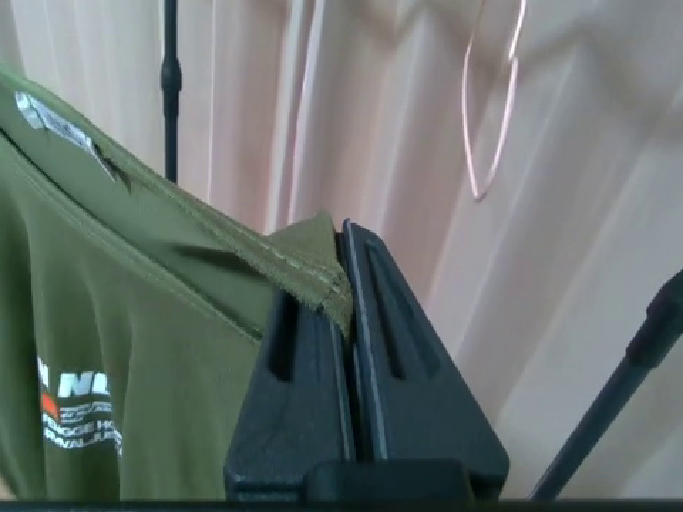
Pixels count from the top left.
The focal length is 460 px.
(1) State how much farther from the camera the surface at (322, 135) is than the surface at (534, 49).
Solution: 17.0 centimeters.
